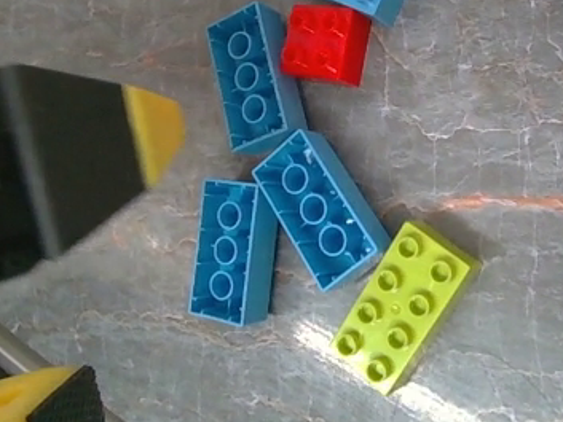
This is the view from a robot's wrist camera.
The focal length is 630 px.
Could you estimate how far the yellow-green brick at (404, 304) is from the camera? 9.7 in, roughly.
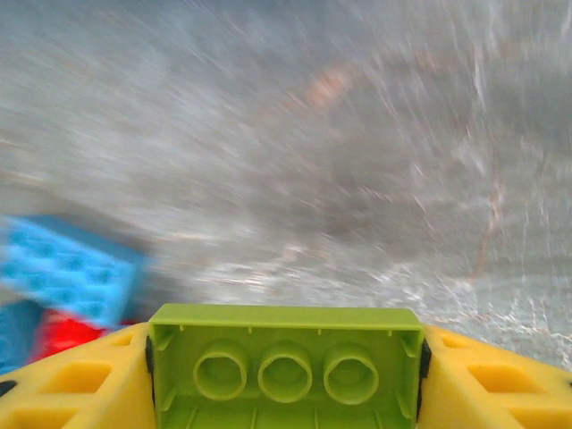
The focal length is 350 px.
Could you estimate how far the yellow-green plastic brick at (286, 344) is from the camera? 3.3 in, roughly.
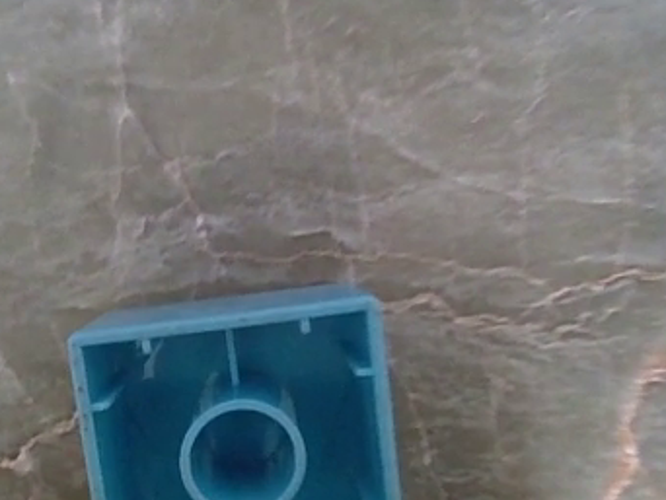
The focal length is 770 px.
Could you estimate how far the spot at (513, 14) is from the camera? 4.1 in, roughly.
